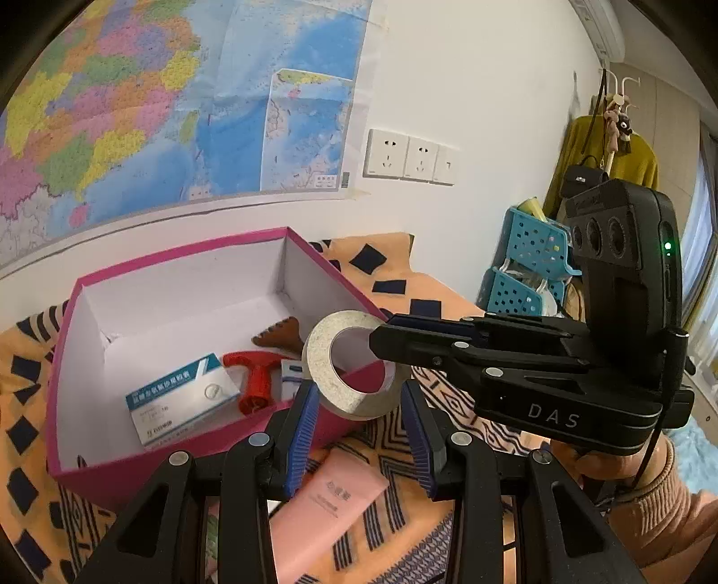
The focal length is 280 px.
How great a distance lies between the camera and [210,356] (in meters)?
0.266

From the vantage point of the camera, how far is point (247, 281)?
1.167ft

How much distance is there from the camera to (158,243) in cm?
30.0

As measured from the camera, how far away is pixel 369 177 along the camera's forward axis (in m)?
0.436

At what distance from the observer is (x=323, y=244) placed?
43.7 centimetres

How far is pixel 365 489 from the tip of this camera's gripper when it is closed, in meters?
0.129

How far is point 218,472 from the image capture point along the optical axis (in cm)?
6.5

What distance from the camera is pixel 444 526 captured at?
18.2cm

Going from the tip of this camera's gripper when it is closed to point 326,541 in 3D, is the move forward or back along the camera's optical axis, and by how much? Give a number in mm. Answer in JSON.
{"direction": "forward", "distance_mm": 23}

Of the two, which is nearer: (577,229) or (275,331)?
(577,229)

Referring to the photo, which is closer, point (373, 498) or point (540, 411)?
point (540, 411)

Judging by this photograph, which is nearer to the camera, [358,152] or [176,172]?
[176,172]

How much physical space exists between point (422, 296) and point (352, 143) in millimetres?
288

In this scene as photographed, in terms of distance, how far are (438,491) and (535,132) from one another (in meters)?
1.002

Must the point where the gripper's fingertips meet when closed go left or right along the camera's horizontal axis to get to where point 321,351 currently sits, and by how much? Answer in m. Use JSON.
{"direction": "left", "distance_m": 0.019}

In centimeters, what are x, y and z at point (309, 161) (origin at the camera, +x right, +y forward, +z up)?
(-7.6, 36.5, 23.2)

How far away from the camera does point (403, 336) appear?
13.4 cm

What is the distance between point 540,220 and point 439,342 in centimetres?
79.8

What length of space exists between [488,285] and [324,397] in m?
0.963

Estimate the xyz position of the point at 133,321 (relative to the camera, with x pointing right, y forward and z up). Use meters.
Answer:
(-0.293, 0.269, -0.006)

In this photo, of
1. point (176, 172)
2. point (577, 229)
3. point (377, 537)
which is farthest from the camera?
point (176, 172)

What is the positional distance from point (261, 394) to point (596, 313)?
26.7cm

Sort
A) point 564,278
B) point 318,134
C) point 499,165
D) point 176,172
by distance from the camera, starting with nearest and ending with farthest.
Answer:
point 176,172 → point 318,134 → point 499,165 → point 564,278

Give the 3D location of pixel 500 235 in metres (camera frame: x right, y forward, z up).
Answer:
(0.462, 0.799, 0.267)

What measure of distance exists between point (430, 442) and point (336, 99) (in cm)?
43.9

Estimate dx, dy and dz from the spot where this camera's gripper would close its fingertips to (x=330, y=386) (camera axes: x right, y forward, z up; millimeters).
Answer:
(-13, -4, 2)

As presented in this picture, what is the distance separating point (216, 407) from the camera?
227 mm
